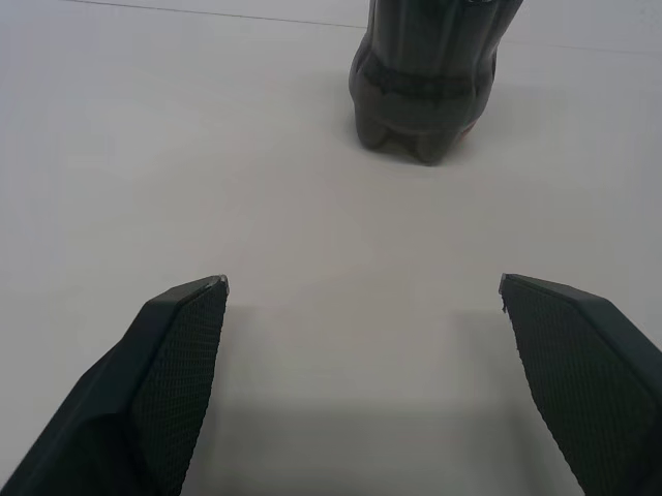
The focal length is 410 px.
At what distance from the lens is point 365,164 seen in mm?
172

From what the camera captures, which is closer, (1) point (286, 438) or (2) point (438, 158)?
(1) point (286, 438)

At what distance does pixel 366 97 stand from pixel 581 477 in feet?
0.449

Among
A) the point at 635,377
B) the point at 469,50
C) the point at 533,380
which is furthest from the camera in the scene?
the point at 469,50

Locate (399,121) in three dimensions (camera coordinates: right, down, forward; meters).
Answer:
(0.027, -0.051, 0.157)

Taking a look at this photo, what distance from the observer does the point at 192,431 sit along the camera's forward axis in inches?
3.01

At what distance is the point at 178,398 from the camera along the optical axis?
0.232 feet

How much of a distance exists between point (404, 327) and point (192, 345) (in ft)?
0.218

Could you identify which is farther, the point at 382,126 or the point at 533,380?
the point at 382,126

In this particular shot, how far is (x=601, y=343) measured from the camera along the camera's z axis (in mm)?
66

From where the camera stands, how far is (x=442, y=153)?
0.171 m

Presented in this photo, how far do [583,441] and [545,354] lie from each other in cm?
1.7

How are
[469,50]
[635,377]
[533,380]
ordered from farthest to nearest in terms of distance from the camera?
[469,50]
[533,380]
[635,377]

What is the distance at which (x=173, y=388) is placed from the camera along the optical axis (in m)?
0.069

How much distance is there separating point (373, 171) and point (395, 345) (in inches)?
3.11

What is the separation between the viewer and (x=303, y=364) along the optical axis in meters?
0.113

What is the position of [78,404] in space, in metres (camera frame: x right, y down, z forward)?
(-0.036, 0.022, 0.058)

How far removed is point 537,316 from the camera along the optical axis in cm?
8.6

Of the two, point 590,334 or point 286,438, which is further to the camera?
point 286,438

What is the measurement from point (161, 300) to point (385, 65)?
115 mm

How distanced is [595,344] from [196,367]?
7.2 cm

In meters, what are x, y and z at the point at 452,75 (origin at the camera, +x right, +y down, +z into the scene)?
(0.042, -0.061, 0.140)

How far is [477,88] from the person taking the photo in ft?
0.486
